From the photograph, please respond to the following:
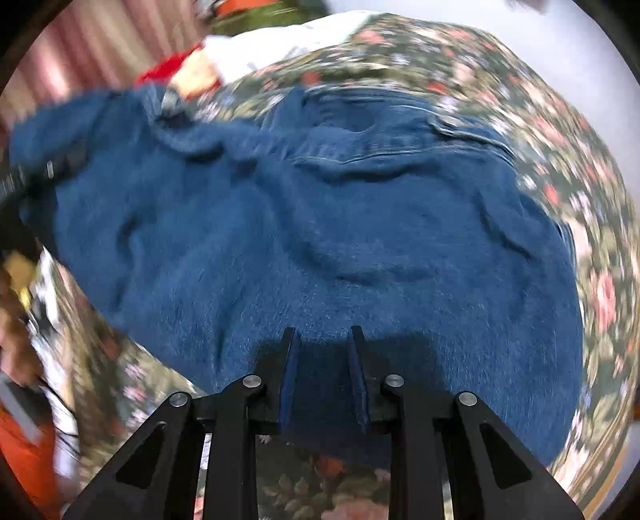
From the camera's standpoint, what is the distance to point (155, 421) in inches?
1.95

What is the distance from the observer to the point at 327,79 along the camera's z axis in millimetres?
259

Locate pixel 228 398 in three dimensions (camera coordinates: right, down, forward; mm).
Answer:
(-30, 40, 65)

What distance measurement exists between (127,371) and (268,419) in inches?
8.90

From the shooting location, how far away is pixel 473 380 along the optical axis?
0.091m

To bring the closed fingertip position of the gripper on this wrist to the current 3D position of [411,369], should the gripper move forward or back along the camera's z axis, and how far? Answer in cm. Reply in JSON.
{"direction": "back", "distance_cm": 3.0}

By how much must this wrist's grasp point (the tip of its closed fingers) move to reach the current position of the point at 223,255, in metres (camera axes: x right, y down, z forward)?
(-0.059, -0.045, 0.006)

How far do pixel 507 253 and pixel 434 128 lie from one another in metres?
0.110

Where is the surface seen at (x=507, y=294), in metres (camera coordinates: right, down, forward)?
(0.101, 0.014, 0.106)

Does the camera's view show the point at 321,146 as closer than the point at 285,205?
No

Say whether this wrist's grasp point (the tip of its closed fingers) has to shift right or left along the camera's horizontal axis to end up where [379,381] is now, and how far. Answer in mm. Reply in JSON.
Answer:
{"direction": "right", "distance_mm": 18}

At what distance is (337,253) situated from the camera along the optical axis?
0.129m

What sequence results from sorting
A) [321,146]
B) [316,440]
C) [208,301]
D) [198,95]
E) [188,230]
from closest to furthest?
[316,440]
[208,301]
[188,230]
[321,146]
[198,95]

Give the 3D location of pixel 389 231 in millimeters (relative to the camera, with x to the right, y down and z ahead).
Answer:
(37, -21, 133)

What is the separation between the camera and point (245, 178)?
166mm

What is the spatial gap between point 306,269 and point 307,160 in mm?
83

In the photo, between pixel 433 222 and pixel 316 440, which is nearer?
pixel 316 440

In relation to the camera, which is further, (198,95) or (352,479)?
(198,95)

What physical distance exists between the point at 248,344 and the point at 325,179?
0.112 metres

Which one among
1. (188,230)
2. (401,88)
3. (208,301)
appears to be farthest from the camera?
(401,88)

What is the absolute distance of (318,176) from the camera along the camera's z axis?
0.513 feet

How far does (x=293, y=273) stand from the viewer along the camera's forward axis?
0.427ft

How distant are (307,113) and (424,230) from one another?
178 millimetres

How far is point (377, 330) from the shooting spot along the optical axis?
111mm

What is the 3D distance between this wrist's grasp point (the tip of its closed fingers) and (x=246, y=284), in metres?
0.052

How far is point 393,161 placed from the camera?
149 mm

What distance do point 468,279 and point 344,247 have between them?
0.229ft
